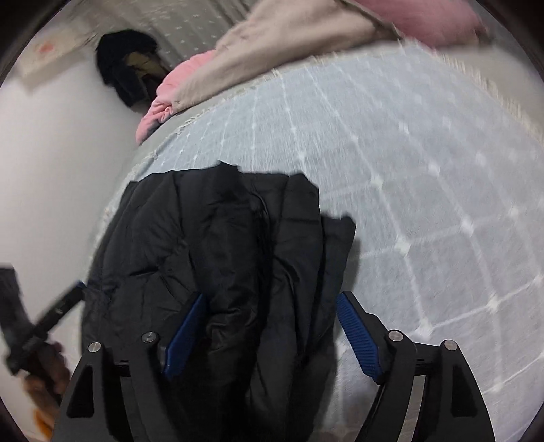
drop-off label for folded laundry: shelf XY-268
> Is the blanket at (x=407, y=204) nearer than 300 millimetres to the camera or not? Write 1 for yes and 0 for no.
1
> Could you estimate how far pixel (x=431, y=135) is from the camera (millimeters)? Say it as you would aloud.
One hundred seventy-one millimetres
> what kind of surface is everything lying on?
a grey quilted cover, likely on a bed
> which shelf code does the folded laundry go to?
The folded laundry goes to shelf XY-268.
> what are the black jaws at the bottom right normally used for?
gripping and picking things up
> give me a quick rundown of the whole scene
A crumpled black garment or cloth lies in front of the camera on a grey quilted cover with a pale grid pattern. Black gripper fingers with blue pads reach in from the bottom, and another dark gripper shows at the left edge. Pink and beige fabric and a dark bundle are blurred in the background.
